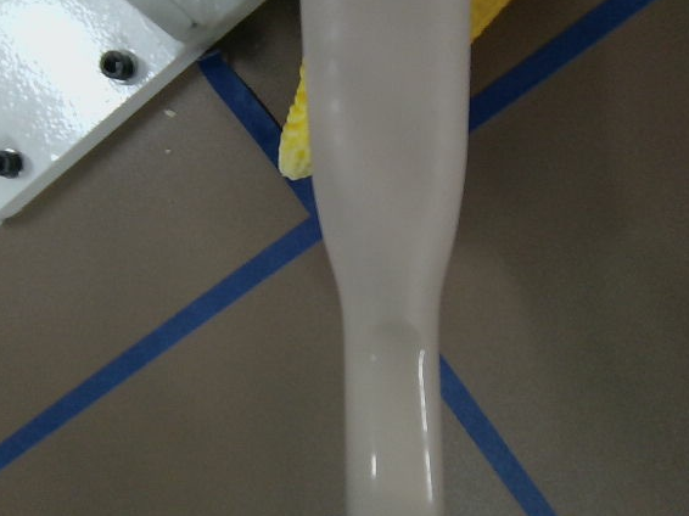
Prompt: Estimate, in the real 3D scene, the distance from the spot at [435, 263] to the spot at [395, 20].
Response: That's roughly 5.2 cm.

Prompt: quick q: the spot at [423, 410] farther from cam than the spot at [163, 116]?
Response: No

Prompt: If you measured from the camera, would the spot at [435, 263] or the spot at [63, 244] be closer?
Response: The spot at [435, 263], by the look of it.

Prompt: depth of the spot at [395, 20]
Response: Close to 11.5 cm.

